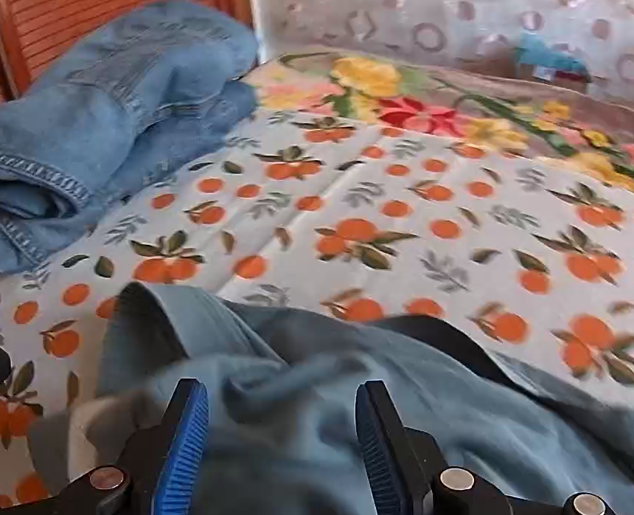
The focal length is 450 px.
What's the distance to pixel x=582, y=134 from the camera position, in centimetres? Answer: Seen from the camera, pixel x=582, y=134 lies at a depth of 100 cm.
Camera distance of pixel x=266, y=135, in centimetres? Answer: The range from the camera to pixel x=266, y=135 is 44 cm.
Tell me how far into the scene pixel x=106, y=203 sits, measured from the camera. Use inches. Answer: From the lens, pixel x=106, y=203 is about 13 in away.
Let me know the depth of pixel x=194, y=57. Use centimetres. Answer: Relative to the camera, pixel x=194, y=57 sits at a depth of 34 cm.
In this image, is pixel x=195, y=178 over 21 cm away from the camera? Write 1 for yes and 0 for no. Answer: 1
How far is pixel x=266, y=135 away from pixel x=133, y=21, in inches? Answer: The 3D distance between pixel x=266, y=135 and pixel x=133, y=21 comes to 8 in.
